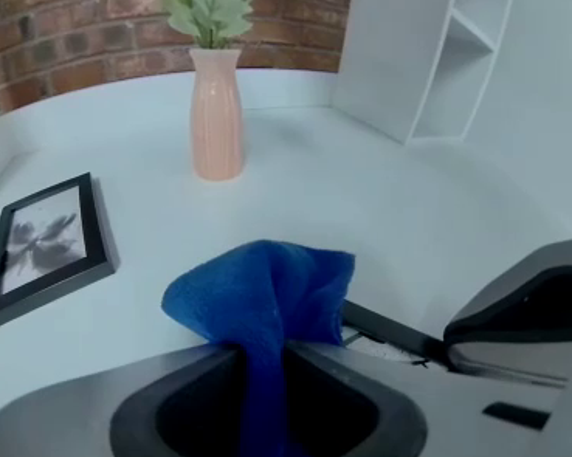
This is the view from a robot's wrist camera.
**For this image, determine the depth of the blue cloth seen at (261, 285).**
~10.6 centimeters

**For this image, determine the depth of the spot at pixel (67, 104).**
~26.1 centimeters

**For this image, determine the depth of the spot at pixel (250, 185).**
~24.8 centimeters

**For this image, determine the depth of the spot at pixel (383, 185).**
~28.9 centimeters

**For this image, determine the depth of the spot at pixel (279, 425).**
~8.8 centimeters

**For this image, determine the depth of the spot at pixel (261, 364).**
~9.0 centimeters

